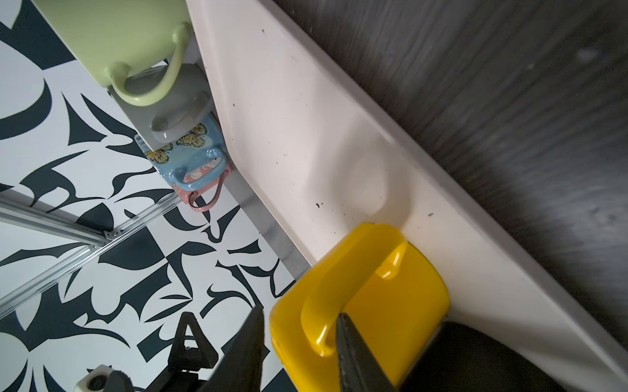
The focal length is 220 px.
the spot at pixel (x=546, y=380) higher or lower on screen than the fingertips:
lower
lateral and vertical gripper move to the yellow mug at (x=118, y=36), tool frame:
left: 15.3 cm; up: 11.9 cm
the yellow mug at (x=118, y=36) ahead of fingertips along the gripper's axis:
15.4 cm
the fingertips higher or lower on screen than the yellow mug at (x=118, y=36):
lower
